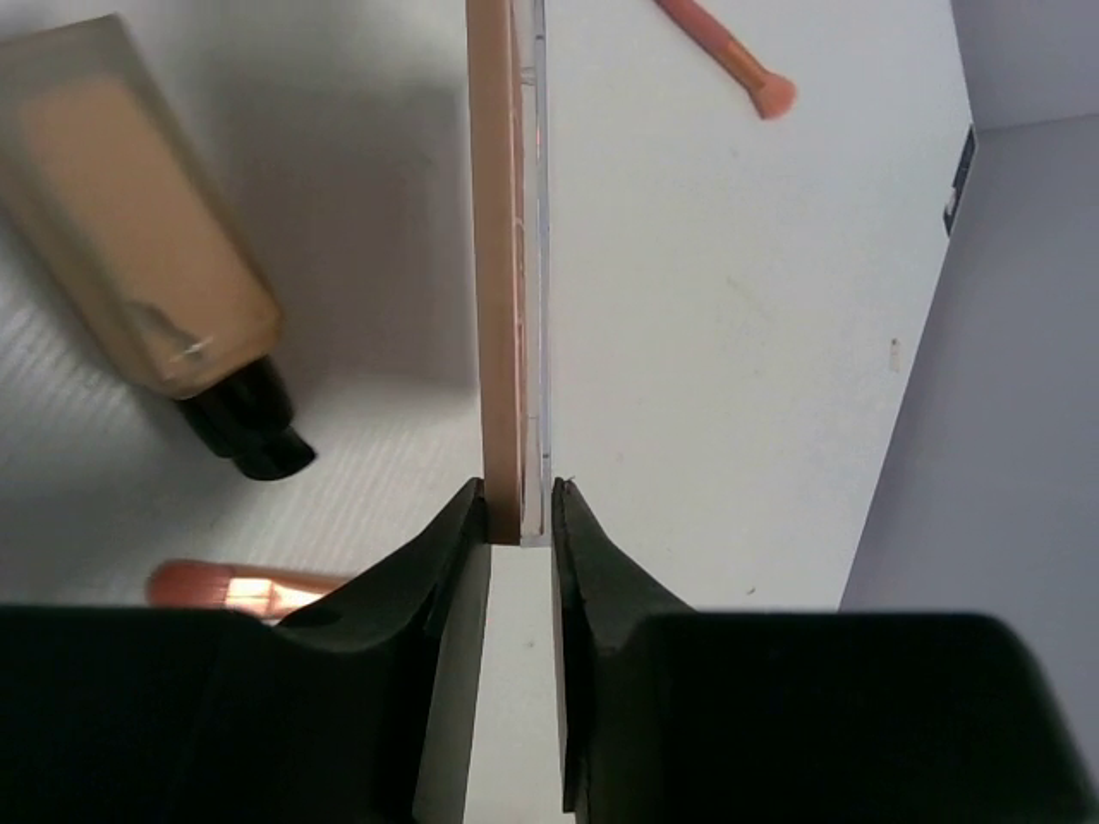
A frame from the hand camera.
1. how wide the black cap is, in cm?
Just about 2.1 cm.
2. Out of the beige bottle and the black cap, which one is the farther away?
That would be the black cap.
